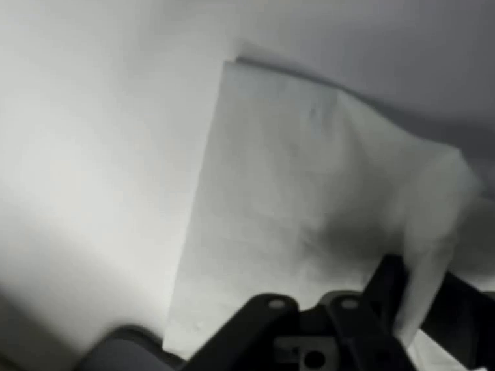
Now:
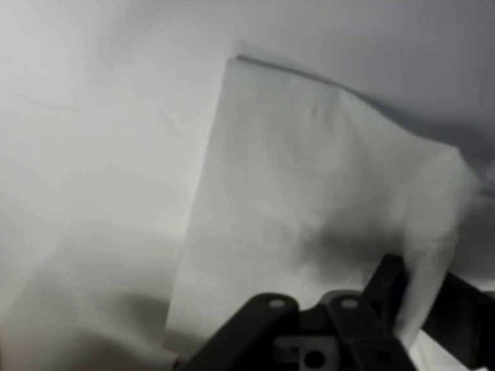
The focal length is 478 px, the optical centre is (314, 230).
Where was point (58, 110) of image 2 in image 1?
out of view
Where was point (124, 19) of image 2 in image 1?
out of view
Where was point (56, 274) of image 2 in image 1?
out of view
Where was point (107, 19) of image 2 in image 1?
out of view
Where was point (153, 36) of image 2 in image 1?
out of view
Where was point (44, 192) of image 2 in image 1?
out of view
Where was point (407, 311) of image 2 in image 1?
on the gripper
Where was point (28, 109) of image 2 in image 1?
out of view
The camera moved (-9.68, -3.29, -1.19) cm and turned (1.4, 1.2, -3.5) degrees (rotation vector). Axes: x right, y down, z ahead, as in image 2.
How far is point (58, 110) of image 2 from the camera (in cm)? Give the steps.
In image 1: out of view, so can't triangulate
Estimated depth ~ 15.0 cm
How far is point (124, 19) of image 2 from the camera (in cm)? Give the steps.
In image 1: out of view, so can't triangulate
Estimated depth ~ 14.0 cm
